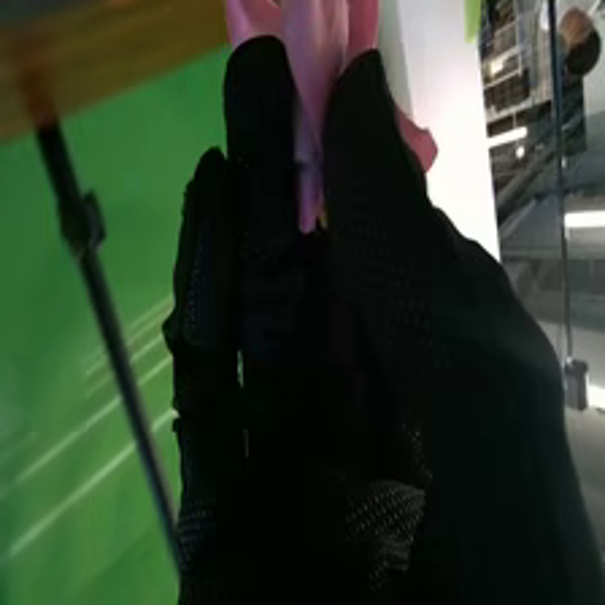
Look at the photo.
(1) Find the depth of the spot at (47, 60). Give it in inches. Digits only.
Solution: 8.5
(2) What is the distance between the camera and the spot at (576, 31), in inches? Digits only.
Solution: 79.6
(3) What's the distance from my viewpoint to the spot at (122, 347), in inches? Digits only.
Solution: 13.2
